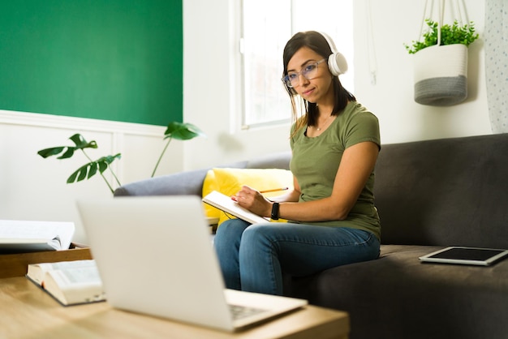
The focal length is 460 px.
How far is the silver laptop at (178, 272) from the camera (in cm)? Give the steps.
Opposite edges: (94, 259), (307, 302)
Real size ≈ 30.1 cm
Size in pixels = √((307 - 94)² + (302 - 259)²) = 217 px
Distance = focal length × real size / size in pixels = 460 × 30.1 / 217 = 63.8 cm
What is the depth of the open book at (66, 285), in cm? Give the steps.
Opposite edges: (26, 276), (98, 270)
Real size ≈ 14.0 cm
Size in pixels = √((98 - 26)² + (276 - 270)²) = 72 px
Distance = focal length × real size / size in pixels = 460 × 14.0 / 72 = 89.4 cm
